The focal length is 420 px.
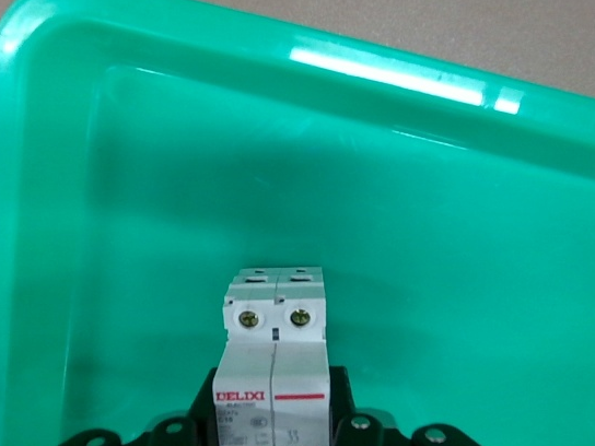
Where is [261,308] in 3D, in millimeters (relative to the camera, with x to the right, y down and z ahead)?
(-12, 30, 146)

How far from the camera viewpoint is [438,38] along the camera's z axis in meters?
0.163

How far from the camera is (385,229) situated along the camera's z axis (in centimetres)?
18.0

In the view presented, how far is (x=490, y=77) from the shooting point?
0.454ft

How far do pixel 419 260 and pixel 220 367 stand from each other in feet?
0.313

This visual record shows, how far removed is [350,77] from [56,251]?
14.0 cm

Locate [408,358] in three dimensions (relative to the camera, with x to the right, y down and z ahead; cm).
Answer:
(5.1, 6.2, 19.2)

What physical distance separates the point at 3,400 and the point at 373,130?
19.4cm

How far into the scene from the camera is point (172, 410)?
207mm

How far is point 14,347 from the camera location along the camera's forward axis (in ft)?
0.576

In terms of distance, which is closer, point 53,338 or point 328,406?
point 328,406

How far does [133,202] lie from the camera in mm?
184

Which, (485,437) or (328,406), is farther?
(485,437)

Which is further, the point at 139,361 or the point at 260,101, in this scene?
the point at 139,361

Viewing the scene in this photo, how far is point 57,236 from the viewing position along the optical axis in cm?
17.9

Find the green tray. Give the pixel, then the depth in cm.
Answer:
(445, 245), 17.9 cm

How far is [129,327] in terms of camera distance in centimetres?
19.8

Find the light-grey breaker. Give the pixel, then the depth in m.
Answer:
(275, 377), 0.128 m

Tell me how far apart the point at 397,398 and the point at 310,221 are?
0.312 feet
